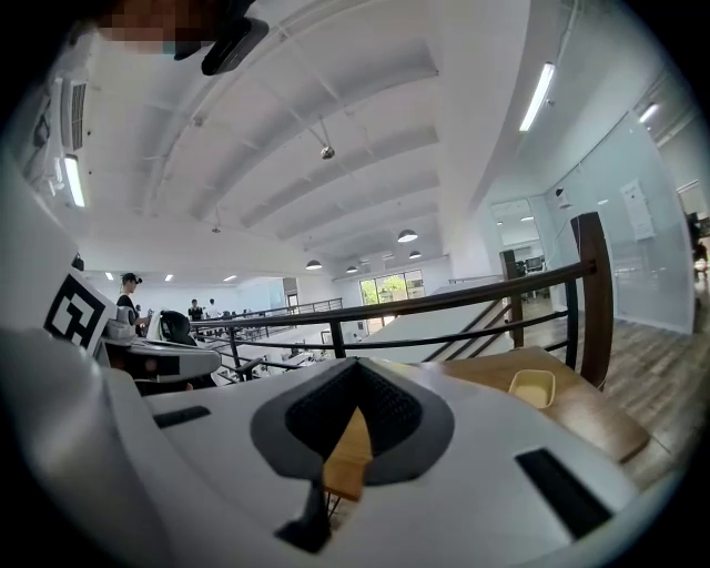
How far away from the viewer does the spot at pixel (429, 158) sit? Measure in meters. About 3.241 meters.
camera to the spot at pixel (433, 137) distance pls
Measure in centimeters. About 263.9 centimeters.
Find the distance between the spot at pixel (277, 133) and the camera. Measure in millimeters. About 2166 millimeters.
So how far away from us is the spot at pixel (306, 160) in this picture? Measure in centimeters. About 297.9 centimeters.
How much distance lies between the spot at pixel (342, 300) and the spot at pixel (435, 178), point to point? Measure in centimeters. About 534.9 centimeters.
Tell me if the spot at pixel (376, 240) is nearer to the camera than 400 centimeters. No.
